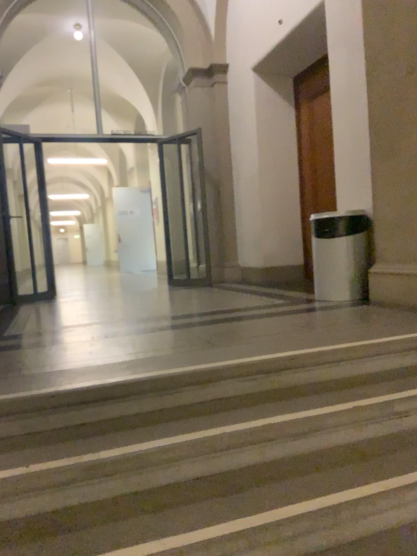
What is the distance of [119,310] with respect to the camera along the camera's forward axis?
3.83 metres

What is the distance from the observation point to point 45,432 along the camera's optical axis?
1.72 meters

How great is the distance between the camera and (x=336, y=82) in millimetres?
4102

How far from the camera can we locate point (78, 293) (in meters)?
4.99

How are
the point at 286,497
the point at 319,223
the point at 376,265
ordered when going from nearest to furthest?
1. the point at 286,497
2. the point at 376,265
3. the point at 319,223

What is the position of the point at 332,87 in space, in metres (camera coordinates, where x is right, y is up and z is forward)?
(1.11, 1.65, 4.14)

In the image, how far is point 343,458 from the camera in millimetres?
1722

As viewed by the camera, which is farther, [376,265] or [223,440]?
[376,265]

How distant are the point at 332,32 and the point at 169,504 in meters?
4.11

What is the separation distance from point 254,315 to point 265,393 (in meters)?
1.20

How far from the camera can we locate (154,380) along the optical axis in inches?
74.4

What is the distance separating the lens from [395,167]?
3.06 m

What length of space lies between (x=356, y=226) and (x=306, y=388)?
6.51 feet

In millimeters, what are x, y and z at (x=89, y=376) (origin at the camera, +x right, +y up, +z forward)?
(-492, -431, 1934)

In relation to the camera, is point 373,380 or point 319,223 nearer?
point 373,380

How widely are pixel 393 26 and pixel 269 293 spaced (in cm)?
228

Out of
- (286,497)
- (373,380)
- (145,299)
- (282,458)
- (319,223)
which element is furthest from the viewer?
(145,299)

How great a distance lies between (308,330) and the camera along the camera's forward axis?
8.46 ft

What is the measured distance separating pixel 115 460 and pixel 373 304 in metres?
2.33

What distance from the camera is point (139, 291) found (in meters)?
4.93

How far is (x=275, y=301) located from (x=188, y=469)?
2227 mm

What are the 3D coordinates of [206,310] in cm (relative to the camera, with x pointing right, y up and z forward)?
(-1, -29, 354)

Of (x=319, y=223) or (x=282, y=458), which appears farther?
(x=319, y=223)
